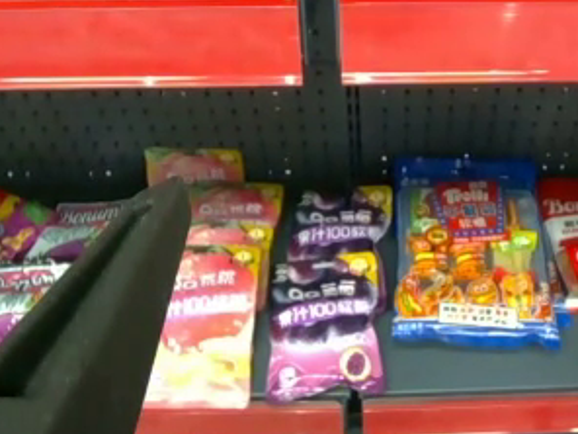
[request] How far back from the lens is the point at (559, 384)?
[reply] Roughly 56.2 cm.
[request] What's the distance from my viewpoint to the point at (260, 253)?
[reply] Roughly 67.5 cm.
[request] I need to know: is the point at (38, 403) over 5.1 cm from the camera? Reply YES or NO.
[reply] YES.
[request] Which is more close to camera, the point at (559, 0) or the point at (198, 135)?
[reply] The point at (559, 0).
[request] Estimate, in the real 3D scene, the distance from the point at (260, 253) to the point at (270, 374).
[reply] Roughly 13.1 cm.
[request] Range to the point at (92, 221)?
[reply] Roughly 77.3 cm.
